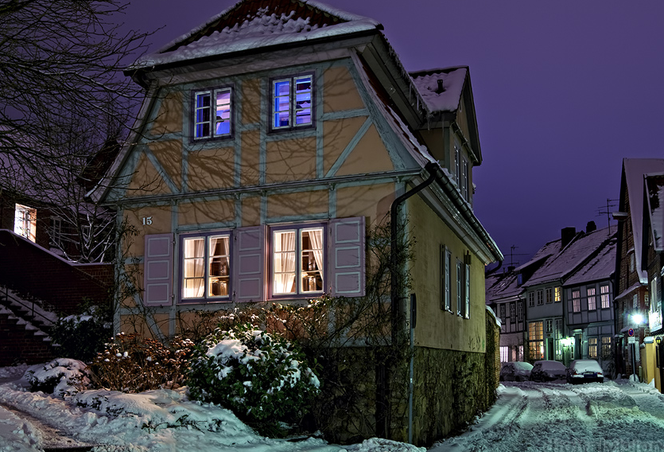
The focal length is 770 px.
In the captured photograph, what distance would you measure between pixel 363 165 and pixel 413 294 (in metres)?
2.65

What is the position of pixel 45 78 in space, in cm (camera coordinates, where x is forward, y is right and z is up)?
(962, -360, 186)

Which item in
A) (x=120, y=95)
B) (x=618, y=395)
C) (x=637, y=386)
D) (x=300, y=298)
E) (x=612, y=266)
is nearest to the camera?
(x=120, y=95)

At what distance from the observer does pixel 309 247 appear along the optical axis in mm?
13463

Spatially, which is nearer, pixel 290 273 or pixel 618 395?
pixel 290 273

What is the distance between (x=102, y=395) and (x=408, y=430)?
15.5 feet

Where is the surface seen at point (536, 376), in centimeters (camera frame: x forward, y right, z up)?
(4439, 1158, -854)

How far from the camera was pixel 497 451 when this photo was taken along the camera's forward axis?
1289 centimetres

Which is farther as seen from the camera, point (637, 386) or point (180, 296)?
point (637, 386)

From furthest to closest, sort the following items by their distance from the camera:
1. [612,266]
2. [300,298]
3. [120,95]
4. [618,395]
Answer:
1. [612,266]
2. [618,395]
3. [300,298]
4. [120,95]

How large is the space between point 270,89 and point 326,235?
9.55 feet

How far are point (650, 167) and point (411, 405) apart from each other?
27.0 m

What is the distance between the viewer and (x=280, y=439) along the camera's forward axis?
36.9 ft

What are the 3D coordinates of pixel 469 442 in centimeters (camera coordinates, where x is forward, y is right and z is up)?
(1411, 248, -391)

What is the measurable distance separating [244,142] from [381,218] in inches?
119

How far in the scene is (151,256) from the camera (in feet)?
47.4

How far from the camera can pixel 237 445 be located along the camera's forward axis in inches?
415

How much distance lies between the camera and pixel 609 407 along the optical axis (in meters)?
22.2

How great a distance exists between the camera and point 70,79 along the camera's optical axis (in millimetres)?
9680

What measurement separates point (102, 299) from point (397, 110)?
9.81m

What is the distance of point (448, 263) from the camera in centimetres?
1661

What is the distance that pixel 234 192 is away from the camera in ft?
45.6

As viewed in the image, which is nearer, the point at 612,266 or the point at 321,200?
the point at 321,200
